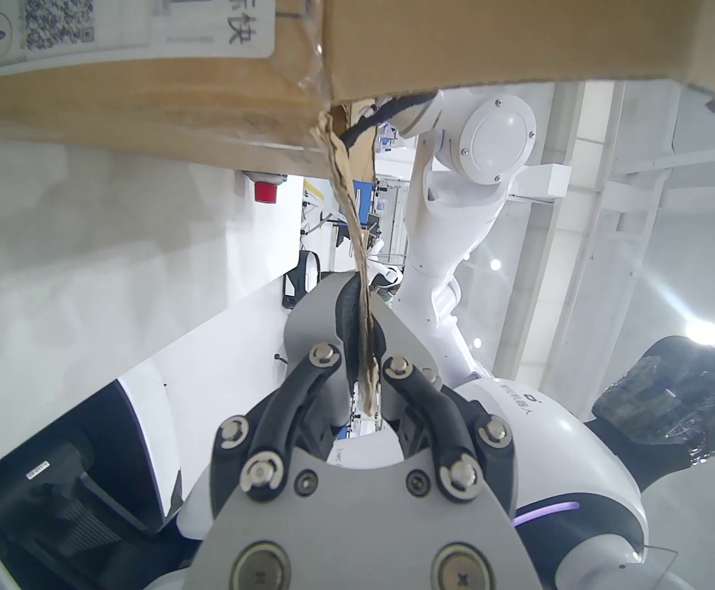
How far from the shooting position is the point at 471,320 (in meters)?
6.347

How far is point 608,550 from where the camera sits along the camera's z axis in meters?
0.241

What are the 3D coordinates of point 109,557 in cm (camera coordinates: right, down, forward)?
(-51.5, 52.7, 46.5)

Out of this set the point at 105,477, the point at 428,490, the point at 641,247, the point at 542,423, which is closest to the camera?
the point at 428,490

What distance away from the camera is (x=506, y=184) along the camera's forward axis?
263 mm

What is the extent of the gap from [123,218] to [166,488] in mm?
776

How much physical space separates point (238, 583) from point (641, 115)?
639.8cm

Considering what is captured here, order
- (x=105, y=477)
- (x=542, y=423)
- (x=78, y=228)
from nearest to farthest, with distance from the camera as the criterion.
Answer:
(x=78, y=228) < (x=542, y=423) < (x=105, y=477)

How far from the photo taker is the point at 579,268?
15.706ft

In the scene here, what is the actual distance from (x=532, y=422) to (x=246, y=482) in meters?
0.401

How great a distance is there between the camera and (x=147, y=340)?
24.2 cm

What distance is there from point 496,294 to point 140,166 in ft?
21.927

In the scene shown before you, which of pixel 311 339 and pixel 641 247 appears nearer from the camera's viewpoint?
pixel 311 339

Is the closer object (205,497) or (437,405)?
(437,405)

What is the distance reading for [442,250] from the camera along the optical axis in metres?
0.309

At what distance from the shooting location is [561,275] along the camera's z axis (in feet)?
16.062

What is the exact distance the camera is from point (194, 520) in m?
0.342

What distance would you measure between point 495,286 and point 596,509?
638.4 centimetres

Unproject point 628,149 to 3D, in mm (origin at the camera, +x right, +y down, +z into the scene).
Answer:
(4271, -2374, 3964)

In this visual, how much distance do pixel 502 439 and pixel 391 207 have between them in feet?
21.307

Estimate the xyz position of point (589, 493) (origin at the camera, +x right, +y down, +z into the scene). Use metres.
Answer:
(0.251, 0.224, 0.275)

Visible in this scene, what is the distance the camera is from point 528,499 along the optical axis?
11.02 inches

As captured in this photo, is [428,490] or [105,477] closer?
[428,490]
